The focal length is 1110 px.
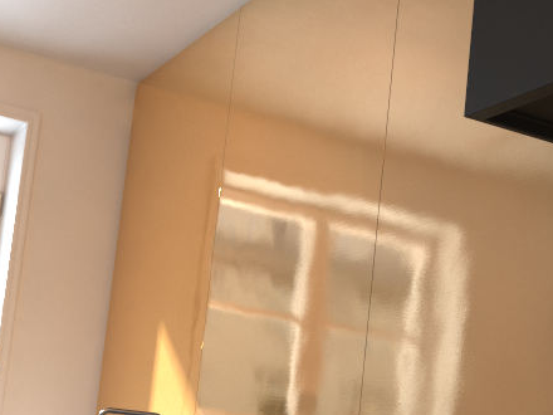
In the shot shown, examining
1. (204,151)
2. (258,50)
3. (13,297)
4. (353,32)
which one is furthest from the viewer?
(13,297)

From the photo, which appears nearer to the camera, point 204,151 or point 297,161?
point 297,161

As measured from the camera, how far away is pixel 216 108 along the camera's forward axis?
13.9 feet

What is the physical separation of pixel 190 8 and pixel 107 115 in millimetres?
942

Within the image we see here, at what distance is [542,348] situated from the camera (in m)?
2.37

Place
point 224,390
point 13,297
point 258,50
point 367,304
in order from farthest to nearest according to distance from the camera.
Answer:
point 13,297 > point 258,50 > point 224,390 > point 367,304

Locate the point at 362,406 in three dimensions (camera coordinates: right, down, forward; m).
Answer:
(0.23, 0.53, 2.92)

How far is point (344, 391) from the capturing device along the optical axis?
3019 millimetres

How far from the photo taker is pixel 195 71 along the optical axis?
178 inches

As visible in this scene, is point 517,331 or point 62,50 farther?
point 62,50

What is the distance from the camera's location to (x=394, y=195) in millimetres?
3015

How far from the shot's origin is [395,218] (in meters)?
2.99

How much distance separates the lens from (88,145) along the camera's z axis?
16.3 ft

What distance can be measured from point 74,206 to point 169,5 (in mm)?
1085

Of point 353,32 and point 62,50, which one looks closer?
point 353,32

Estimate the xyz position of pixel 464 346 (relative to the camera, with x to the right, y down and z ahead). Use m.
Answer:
(0.44, 0.33, 2.60)

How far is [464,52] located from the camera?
287 centimetres

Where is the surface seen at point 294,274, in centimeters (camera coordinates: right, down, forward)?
(6, 21, 342)

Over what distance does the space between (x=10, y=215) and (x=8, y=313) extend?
0.44 meters

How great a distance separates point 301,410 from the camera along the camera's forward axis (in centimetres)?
321

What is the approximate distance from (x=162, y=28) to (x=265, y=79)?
2.52 feet

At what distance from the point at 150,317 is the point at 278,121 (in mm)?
1115

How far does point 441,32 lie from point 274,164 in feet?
2.93
